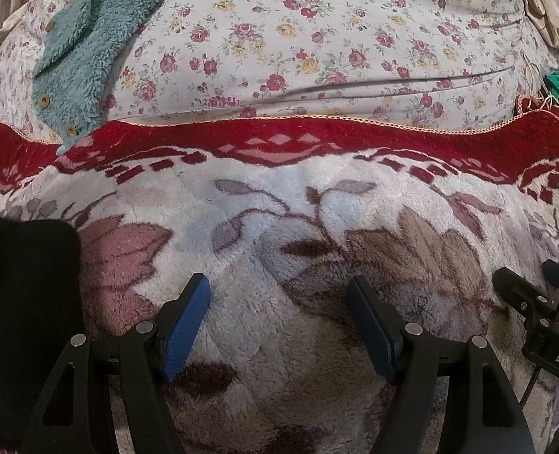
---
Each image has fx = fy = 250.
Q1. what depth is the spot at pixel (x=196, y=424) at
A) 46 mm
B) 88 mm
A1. B

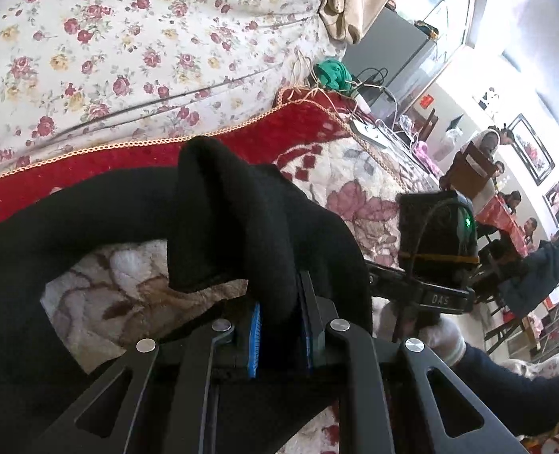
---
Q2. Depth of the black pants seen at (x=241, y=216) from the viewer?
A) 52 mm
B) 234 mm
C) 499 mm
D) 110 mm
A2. D

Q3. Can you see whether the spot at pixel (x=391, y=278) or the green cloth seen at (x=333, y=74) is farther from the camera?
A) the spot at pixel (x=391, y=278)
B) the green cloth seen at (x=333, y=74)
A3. B

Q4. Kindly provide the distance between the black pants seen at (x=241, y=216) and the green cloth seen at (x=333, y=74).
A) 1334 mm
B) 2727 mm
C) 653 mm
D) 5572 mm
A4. C

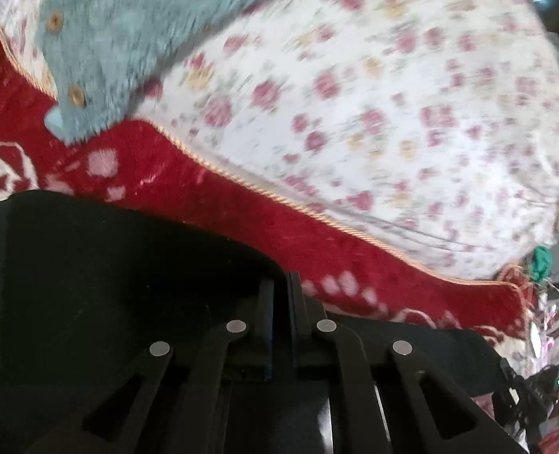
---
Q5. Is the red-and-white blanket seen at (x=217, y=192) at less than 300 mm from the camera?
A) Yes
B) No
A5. A

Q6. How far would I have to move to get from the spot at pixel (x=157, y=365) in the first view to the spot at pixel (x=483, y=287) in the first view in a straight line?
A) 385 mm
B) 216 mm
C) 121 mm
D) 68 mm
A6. B

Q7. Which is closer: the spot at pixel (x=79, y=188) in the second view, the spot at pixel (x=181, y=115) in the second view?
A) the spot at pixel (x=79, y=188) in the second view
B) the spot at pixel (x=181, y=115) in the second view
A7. A

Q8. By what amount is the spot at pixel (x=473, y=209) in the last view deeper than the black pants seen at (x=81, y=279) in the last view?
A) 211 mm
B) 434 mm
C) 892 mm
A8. A

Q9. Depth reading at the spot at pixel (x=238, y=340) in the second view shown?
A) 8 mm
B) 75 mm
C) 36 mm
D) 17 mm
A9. B

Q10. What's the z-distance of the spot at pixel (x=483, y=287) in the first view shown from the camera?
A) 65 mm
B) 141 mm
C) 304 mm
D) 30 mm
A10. B

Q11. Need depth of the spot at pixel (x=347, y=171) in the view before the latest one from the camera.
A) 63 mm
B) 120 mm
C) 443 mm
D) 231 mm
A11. C

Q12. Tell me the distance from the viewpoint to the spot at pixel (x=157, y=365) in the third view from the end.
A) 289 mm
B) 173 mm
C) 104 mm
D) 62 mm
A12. D

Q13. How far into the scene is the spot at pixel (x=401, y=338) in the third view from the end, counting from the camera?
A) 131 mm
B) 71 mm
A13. B

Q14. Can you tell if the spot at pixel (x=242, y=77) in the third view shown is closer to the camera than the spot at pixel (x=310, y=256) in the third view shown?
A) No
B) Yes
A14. B

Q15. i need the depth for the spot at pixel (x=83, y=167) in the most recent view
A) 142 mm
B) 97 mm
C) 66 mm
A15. A

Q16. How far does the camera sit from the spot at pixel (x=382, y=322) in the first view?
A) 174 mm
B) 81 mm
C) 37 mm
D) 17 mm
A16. B

